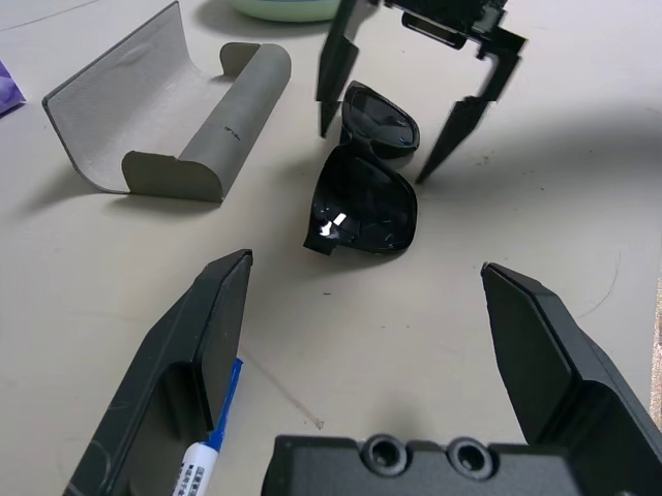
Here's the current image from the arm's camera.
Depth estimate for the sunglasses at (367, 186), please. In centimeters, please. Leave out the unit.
20.8
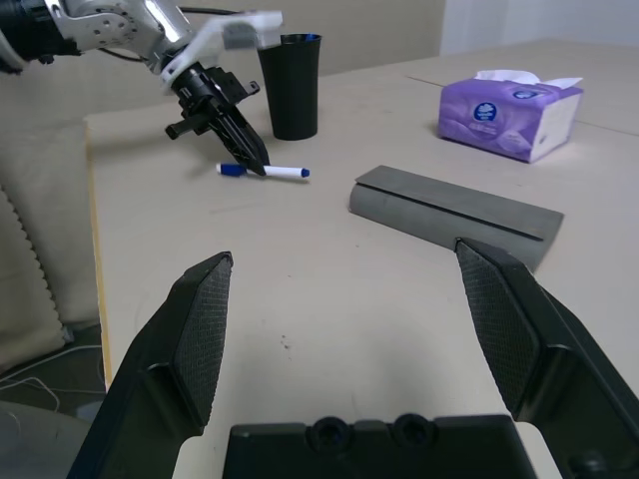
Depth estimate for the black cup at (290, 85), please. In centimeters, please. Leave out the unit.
47.0
